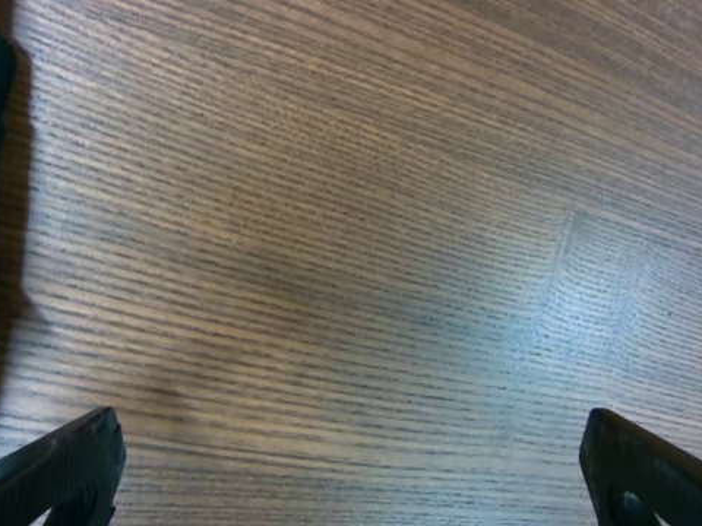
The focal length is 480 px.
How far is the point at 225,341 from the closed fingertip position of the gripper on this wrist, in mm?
47

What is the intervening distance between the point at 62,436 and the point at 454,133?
12.1 centimetres

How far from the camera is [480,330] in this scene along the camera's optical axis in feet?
0.498

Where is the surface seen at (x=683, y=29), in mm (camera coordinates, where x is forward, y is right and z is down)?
(167, 119, -84)

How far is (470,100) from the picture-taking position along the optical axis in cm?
14.2

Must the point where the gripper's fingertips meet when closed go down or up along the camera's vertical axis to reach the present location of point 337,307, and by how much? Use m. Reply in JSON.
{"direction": "up", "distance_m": 0.021}

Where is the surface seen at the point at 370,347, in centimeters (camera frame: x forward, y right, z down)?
(14.0, 0.6, 2.5)

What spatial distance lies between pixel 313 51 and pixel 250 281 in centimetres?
6.3

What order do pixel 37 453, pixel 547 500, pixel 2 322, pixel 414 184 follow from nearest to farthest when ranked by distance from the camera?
1. pixel 37 453
2. pixel 2 322
3. pixel 414 184
4. pixel 547 500

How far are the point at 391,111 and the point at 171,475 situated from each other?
4.55 inches

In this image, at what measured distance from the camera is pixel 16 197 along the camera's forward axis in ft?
0.354

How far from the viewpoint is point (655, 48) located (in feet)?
0.537

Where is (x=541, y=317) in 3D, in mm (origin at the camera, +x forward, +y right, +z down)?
(159, 64, 19)

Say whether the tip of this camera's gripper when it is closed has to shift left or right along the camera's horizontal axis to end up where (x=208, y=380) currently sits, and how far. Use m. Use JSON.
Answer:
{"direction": "left", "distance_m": 0.038}

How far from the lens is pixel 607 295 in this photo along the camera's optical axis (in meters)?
0.168

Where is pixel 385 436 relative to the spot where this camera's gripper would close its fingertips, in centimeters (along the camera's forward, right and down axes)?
(4.9, 1.0, 1.9)

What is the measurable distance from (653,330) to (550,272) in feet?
0.182

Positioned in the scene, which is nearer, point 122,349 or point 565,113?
point 122,349

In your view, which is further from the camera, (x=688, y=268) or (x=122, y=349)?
(x=688, y=268)

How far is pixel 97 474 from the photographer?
0.285 ft

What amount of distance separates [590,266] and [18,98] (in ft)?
0.566

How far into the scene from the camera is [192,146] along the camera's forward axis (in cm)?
11.9

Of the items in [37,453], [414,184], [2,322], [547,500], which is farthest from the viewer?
[547,500]

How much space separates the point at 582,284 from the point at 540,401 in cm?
4.3

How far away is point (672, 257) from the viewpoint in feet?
0.579

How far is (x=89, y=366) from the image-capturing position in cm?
11.6

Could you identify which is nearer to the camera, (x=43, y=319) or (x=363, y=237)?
(x=43, y=319)
